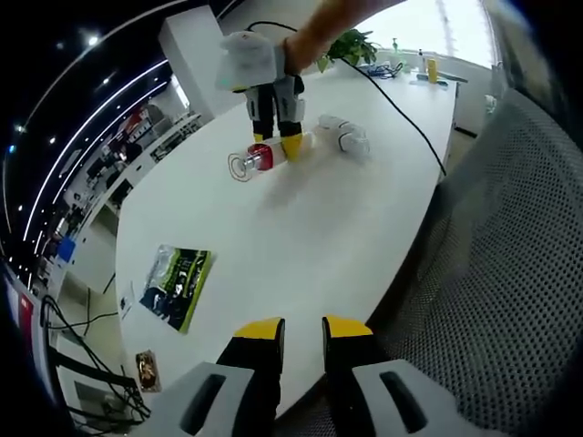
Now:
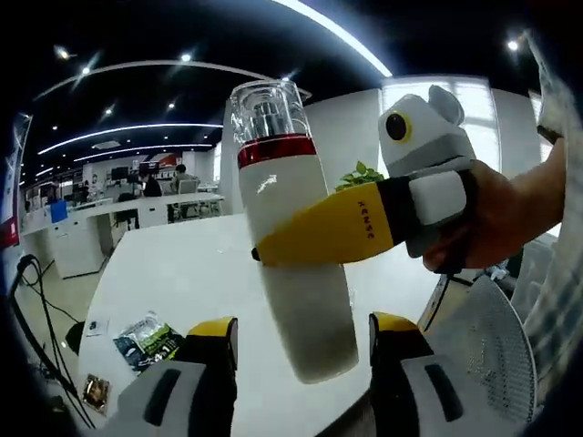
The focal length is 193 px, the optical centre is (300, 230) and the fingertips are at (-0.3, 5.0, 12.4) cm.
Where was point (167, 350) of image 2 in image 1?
[184, 275]
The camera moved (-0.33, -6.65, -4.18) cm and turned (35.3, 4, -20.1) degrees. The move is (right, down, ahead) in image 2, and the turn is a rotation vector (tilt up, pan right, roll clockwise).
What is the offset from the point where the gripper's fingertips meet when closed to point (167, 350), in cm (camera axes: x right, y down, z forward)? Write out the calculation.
Match in image 1: (184, 275)
Lens distortion: too large to triangulate
Estimated depth ≈ 19.8 cm
Right of the camera ≈ -20.6 cm
Down from the camera ≈ 18.6 cm
Offset = (right, down, depth) - fingertips = (-20.6, 18.6, 19.8) - (-0.3, 5.0, 12.4) = (-20.3, 13.6, 7.4) cm
Between the fingers? no
